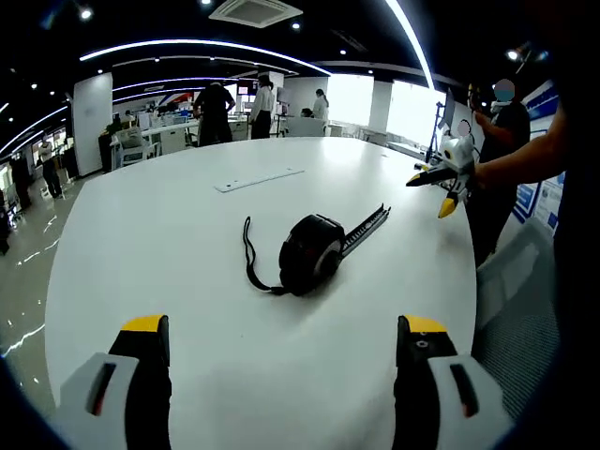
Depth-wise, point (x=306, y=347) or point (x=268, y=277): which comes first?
Point (x=306, y=347), it seems.

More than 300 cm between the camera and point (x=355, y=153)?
no

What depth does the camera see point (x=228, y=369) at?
14.2 cm.

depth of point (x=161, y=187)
That's 45.2 cm.

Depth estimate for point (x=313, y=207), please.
Estimated at 42.1 cm.

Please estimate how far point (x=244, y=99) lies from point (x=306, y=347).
Roughly 417.7 cm.

